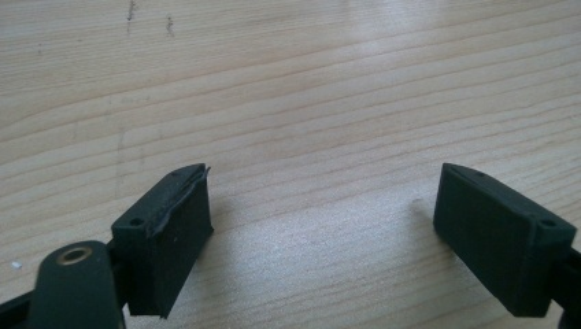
**Question:** If you stretched a string from point x=418, y=62 straight to point x=552, y=30, how long would it be?
**Answer:** roughly 2.9 inches

**Question:** What is the distance between the camera and point x=418, y=62?
**Answer:** roughly 5.5 inches

**Question:** Report the depth difference of point x=74, y=22 with respect to point x=274, y=220.
**Answer:** roughly 2.0 inches

**Question:** Compute the depth of point x=461, y=87 in camera coordinates.
**Answer:** roughly 5.2 inches

**Question:** Point x=552, y=30 — depth?
**Answer:** roughly 5.8 inches

